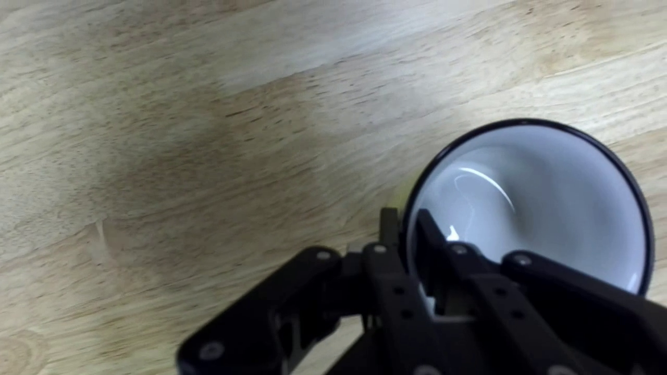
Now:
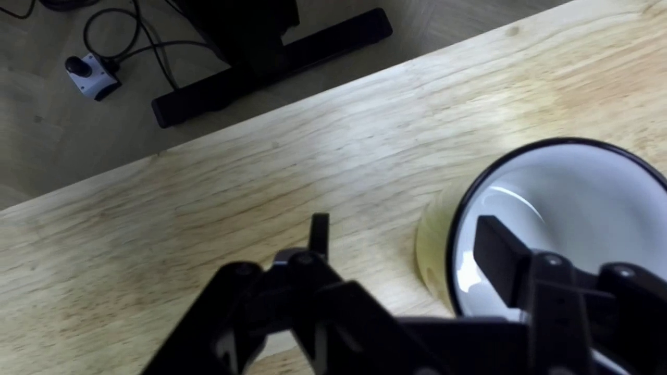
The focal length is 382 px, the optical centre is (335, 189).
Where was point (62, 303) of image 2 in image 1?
[113, 21]
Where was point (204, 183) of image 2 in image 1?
out of view
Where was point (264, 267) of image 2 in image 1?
on the gripper
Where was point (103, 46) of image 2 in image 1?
out of view
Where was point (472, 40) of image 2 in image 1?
out of view
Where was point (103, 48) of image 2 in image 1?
out of view
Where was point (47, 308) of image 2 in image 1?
[100, 26]
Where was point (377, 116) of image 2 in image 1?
out of view
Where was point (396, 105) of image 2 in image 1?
out of view
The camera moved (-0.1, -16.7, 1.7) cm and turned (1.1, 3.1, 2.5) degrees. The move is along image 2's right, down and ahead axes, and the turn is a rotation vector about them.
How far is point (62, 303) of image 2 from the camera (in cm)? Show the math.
Match in image 1: (113, 21)
Lens distortion: small
With the camera's turn undone = (113, 21) rotated by (-1.1, -3.1, -2.5) degrees = (79, 35)
Shift in y = 35 − 303 = -268 px
Pixels from centre = 35 − 189 = -154 px
Depth = (focal length × move down − pixels from centre × move ahead) / shift = (382 × (-16.7) − (-154) × 1.7) / (-268) = (-6379.4 − (-261.8)) / (-268) = -6117.6 / (-268) = 22.8 cm
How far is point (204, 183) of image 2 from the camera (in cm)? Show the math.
Match in image 1: out of view, so can't triangulate
Depth ≈ 23.2 cm
